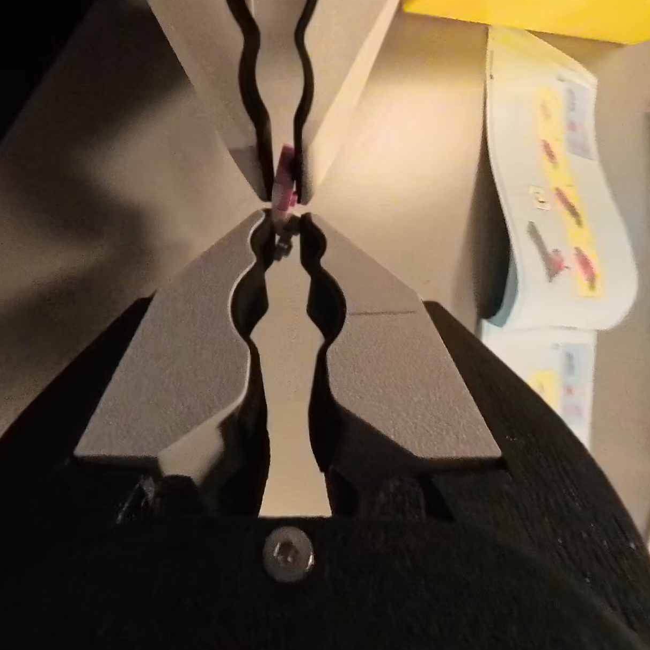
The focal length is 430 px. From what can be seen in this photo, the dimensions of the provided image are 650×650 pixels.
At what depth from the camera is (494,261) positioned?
0.263m

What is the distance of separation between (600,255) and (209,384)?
29.1 cm

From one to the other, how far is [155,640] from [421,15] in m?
0.262

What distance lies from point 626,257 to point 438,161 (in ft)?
0.531

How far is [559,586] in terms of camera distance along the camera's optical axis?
5.5 centimetres

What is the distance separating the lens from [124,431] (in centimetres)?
6.9

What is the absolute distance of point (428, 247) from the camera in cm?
23.0

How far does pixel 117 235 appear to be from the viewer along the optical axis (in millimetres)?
141

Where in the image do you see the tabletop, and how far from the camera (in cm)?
[389,185], 21.0 cm

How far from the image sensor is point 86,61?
12.6cm

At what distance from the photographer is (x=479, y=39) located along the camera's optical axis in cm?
23.7

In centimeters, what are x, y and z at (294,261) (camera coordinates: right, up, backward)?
(-1.4, 2.9, -18.3)

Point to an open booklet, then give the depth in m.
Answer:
(557, 185), 0.280 m

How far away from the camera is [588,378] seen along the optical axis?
0.333 meters

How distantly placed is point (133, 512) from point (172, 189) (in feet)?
0.391

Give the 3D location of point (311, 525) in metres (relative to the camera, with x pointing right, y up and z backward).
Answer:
(-0.002, -0.023, -0.058)
